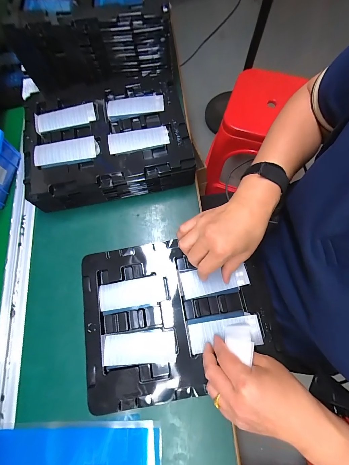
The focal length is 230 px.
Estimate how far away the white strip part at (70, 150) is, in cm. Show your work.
Edges: (33, 158), (99, 147)
Actual size ≈ 11.0 cm
Apparent size = sqrt((99 - 33)^2 + (158 - 147)^2) = 67 px
Distance from the camera = focal length * actual size / apparent size = 230 * 11.0 / 67 = 37.8 cm
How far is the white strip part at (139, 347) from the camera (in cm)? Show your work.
Edges: (102, 349), (175, 346)
Actual size ≈ 10.3 cm
Apparent size = sqrt((175 - 102)^2 + (349 - 346)^2) = 73 px
Distance from the camera = focal length * actual size / apparent size = 230 * 10.3 / 73 = 32.5 cm
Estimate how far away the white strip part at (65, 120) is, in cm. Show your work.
Edges: (35, 126), (95, 112)
Actual size ≈ 10.9 cm
Apparent size = sqrt((95 - 35)^2 + (126 - 112)^2) = 62 px
Distance from the camera = focal length * actual size / apparent size = 230 * 10.9 / 62 = 40.4 cm
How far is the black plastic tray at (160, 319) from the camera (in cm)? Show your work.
Edges: (84, 325), (271, 325)
Actual size ≈ 27.6 cm
Apparent size = 271 - 84 = 187 px
Distance from the camera = focal length * actual size / apparent size = 230 * 27.6 / 187 = 33.9 cm
